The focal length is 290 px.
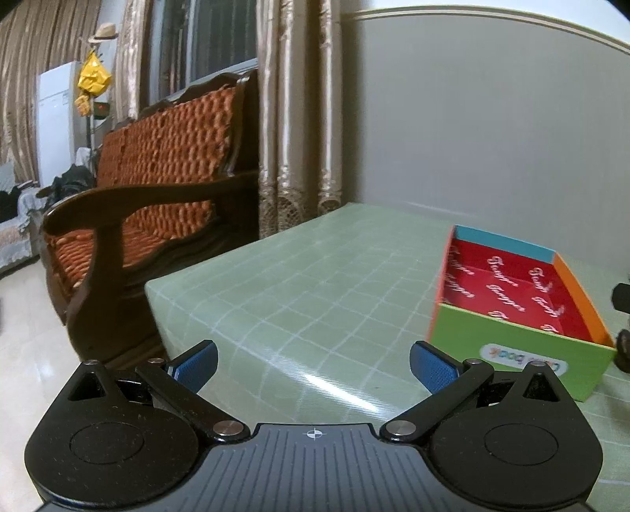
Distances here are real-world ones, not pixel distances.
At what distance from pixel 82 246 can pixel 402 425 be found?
106.0cm

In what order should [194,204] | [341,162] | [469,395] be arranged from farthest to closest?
[194,204]
[341,162]
[469,395]

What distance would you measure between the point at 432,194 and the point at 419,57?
0.36m

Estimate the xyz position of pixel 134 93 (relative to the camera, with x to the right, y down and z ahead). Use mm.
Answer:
(-1128, -1121, 1343)

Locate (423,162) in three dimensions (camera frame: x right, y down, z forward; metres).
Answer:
(0.268, -0.272, 0.661)

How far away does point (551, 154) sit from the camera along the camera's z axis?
1.506ft

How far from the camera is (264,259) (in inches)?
16.25

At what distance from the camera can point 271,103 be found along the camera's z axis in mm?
654

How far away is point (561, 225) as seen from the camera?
0.49 meters

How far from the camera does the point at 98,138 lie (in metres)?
1.81

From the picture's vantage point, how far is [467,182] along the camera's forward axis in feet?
2.00

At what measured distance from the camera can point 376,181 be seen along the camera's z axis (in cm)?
75.5

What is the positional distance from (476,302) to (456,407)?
0.29 meters

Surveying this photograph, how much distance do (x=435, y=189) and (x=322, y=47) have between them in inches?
18.61

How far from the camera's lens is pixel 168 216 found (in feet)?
3.20

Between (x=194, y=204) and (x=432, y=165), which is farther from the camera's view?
(x=194, y=204)

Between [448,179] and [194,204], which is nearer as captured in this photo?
[448,179]

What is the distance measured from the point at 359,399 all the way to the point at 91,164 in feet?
7.90

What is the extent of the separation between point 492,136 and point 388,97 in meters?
0.28

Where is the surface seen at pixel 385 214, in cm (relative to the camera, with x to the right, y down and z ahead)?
(16.4, -13.4, 65.9)

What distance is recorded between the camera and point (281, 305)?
30.6 cm

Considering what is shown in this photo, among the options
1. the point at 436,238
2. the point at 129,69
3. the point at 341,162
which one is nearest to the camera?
the point at 436,238

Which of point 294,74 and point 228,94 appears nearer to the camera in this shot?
point 294,74
